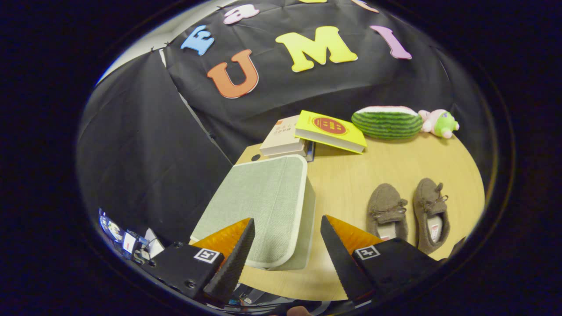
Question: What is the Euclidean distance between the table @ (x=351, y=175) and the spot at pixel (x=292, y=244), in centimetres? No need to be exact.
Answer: roughly 33 centimetres

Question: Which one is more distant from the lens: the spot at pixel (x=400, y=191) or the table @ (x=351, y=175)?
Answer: That's the table @ (x=351, y=175).

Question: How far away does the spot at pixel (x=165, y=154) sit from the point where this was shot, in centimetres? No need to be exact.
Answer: It's roughly 65 centimetres from the lens.

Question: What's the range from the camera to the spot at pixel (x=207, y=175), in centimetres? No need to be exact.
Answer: About 94 centimetres.

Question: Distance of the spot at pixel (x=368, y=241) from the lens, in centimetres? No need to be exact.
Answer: 8 centimetres, roughly.

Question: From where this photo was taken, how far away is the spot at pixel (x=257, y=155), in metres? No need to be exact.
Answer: I'd say 0.77 metres.

